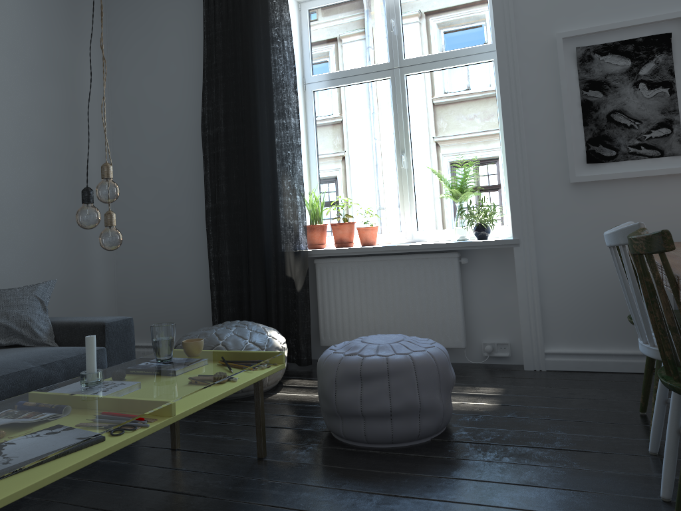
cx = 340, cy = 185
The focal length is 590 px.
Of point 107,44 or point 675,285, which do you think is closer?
point 675,285

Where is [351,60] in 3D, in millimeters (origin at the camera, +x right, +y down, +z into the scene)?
(85, -971, 4537)

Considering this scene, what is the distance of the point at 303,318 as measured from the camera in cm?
387

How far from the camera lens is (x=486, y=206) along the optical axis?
4.08m

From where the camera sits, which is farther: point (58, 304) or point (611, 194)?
point (58, 304)

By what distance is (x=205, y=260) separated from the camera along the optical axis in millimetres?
4389

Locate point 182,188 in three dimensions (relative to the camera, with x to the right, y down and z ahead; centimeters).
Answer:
(-121, 2, 450)

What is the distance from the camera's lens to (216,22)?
427 cm

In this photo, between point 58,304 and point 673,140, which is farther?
point 58,304

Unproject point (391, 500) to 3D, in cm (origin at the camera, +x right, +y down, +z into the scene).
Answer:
(16, 102, 190)

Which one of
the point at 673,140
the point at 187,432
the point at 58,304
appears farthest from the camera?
the point at 58,304

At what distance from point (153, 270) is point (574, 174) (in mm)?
3134

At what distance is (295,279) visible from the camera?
3.90 meters

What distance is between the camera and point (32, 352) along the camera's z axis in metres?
2.83

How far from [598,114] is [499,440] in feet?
6.43

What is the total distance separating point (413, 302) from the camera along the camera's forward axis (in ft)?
12.4

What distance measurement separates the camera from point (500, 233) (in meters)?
4.02

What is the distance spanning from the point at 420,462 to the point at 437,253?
1682mm

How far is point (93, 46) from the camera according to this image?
15.5 feet

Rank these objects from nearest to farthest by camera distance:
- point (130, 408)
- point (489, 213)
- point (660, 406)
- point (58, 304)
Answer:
point (660, 406)
point (489, 213)
point (58, 304)
point (130, 408)

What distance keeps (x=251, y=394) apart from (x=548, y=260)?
6.15ft

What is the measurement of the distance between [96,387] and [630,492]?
844cm

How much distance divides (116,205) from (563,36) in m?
3.55
